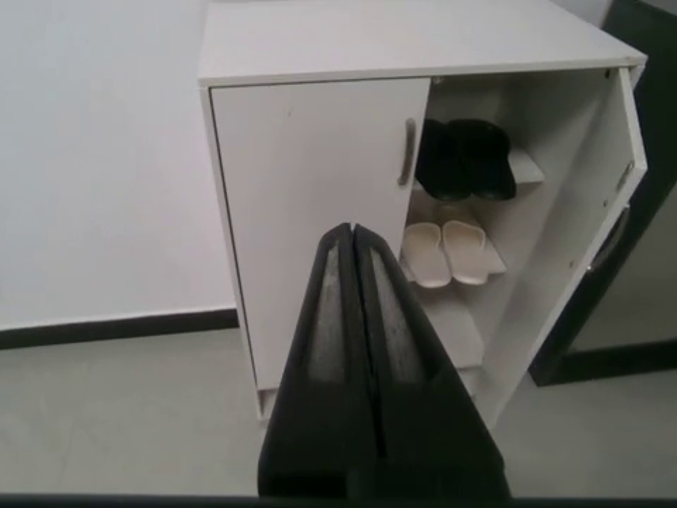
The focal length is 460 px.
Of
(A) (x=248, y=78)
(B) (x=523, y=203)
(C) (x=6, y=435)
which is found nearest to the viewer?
(A) (x=248, y=78)

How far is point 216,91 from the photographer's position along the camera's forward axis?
0.54 metres

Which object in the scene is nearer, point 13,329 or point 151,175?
point 151,175

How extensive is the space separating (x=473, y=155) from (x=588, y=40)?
0.25 metres

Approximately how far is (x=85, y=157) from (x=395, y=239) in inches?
25.63

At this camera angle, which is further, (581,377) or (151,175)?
(581,377)

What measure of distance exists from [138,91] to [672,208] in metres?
1.00

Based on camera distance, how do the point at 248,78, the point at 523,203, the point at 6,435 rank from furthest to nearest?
the point at 6,435 > the point at 523,203 > the point at 248,78

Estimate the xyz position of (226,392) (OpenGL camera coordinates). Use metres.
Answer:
(-0.303, -0.371, -1.210)

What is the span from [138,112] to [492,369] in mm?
961

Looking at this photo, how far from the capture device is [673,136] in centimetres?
79.2

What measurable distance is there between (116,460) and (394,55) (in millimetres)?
1085

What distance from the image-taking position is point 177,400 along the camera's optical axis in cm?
118.8

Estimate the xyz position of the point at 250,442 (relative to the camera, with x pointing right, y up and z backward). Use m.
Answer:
(-0.223, -0.470, -1.129)

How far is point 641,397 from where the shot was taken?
1273 millimetres

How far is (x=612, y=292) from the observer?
100.6 cm

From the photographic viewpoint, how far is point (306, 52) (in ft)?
1.95

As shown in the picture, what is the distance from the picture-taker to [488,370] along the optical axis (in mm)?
1130

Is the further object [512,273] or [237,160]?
[512,273]

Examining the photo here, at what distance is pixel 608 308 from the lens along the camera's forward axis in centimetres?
104.9

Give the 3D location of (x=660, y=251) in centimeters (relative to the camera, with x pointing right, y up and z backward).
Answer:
(63.4, 0.4, -93.8)

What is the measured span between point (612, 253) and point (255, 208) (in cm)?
72.3

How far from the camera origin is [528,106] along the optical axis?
2.946 feet
